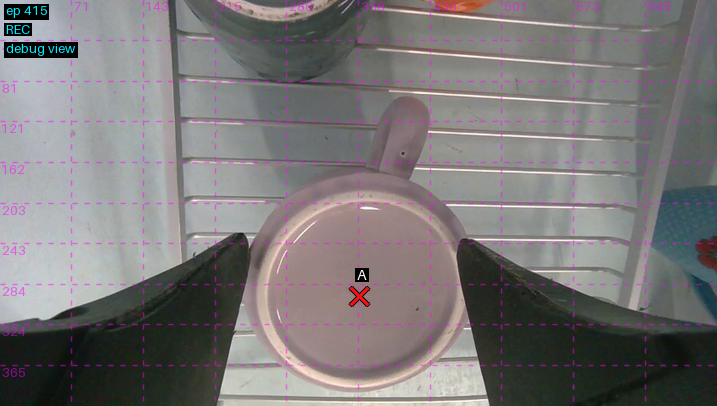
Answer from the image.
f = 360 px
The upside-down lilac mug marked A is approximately ten centimetres in width.
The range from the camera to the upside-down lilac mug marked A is fifteen centimetres.
